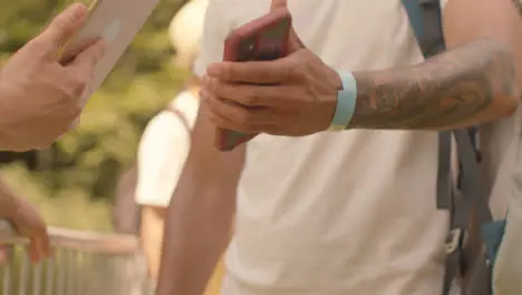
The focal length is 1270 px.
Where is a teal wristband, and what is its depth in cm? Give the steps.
Pixel: (345, 102)
Endpoints: (339, 130), (350, 73)
Span in pixels = sqrt((350 - 339)^2 + (130 - 73)^2) = 58 px
Actual span: about 6.2 cm
Distance from the camera = focal length * actual span / span in pixels = 1270 * 6.2 / 58 = 135.8 cm
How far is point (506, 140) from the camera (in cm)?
149.1
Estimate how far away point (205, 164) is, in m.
1.869
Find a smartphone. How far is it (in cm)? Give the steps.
Pixel: (254, 48)
Endpoints: (221, 150), (271, 11)
Span in pixels = sqrt((271 - 221)^2 + (150 - 11)^2) = 148 px
Actual span: about 15.0 cm
Distance from the camera = focal length * actual span / span in pixels = 1270 * 15.0 / 148 = 128.7 cm
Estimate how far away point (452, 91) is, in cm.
140.7
